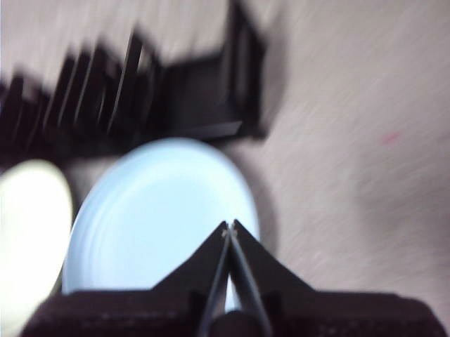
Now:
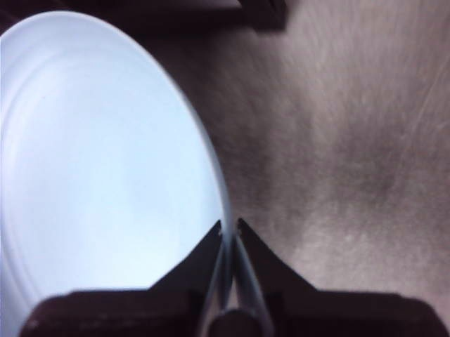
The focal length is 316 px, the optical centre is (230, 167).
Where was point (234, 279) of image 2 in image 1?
on the gripper
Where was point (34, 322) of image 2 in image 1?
on the gripper
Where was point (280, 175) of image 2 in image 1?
[273, 220]
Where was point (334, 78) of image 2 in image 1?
[301, 158]
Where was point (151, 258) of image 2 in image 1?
hidden
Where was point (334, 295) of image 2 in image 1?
on the gripper
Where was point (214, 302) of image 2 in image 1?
on the gripper
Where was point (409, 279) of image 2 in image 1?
[363, 281]
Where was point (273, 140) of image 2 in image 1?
[267, 198]
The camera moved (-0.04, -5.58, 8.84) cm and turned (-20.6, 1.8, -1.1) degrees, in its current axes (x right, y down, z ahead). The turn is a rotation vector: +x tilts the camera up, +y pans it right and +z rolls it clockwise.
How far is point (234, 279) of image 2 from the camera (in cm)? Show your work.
Match in image 1: it moves with the camera, so can't triangulate
Depth by eye ≈ 11.7 cm
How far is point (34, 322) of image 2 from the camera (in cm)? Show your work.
Match in image 1: it moves with the camera, so can't triangulate
Depth by eye ≈ 5.3 cm
